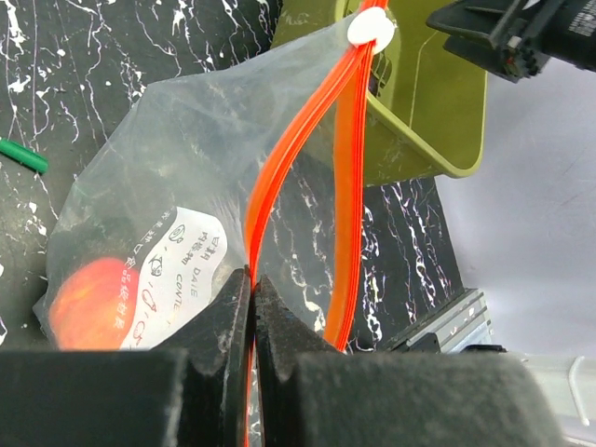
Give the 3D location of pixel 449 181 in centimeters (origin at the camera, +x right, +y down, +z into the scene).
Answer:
(27.6, -7.8, 77.2)

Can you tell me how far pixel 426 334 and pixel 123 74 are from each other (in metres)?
0.581

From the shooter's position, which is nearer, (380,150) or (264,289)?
(264,289)

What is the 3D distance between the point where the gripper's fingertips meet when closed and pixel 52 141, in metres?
0.296

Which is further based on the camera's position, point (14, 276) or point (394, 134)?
point (394, 134)

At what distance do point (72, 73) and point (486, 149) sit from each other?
0.647 metres

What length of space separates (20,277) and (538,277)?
76.4cm

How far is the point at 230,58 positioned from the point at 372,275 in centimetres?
36.2

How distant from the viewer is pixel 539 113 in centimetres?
66.0

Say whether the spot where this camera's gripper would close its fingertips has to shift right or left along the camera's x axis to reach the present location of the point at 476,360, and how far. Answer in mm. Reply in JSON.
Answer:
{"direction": "right", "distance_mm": 32}

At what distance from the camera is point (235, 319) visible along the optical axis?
94 mm

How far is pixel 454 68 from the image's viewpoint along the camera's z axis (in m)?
0.612

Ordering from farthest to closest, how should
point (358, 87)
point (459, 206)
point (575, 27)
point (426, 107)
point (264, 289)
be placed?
point (459, 206)
point (426, 107)
point (575, 27)
point (358, 87)
point (264, 289)

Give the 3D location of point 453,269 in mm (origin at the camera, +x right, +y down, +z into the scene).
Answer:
(284, 85, 771)

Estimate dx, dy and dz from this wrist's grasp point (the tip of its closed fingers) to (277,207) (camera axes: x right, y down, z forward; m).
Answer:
(-0.009, -0.041, 0.359)

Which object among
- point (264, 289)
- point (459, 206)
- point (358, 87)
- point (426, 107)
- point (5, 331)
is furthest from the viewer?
point (459, 206)

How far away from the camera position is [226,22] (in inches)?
19.46

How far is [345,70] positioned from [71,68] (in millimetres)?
328

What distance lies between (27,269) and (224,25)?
0.362 m

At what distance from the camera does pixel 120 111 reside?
1.272 feet

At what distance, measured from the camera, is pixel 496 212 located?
74.3 cm

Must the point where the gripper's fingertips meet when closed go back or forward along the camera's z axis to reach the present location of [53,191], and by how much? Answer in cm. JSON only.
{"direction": "forward", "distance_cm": 18.8}

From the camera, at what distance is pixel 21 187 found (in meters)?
0.319

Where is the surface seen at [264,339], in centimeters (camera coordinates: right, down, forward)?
(-0.7, 2.4, 8.2)

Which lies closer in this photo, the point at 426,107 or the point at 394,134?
the point at 394,134

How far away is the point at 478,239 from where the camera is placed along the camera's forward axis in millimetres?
780

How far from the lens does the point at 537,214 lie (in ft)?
2.295
